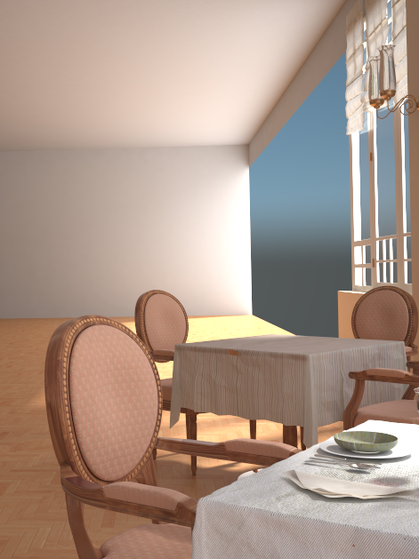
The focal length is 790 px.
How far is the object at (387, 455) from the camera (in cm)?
150.7
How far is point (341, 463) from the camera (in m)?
1.41
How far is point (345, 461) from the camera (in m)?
1.43
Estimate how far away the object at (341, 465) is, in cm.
139.2
